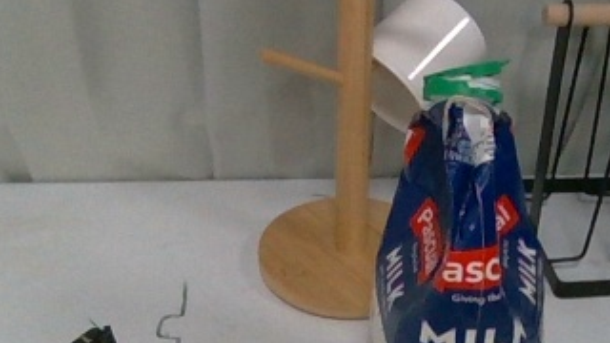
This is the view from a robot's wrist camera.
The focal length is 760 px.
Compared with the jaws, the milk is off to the right.
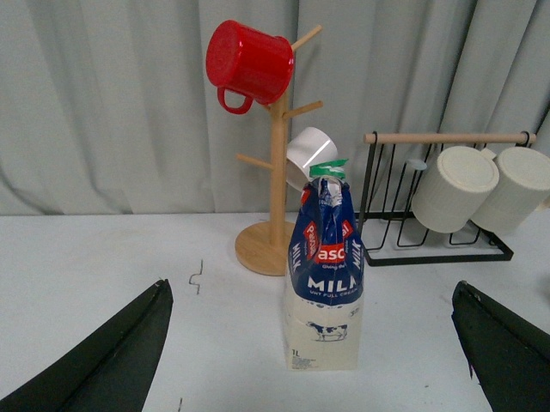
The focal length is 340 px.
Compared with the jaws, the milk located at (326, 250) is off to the right.
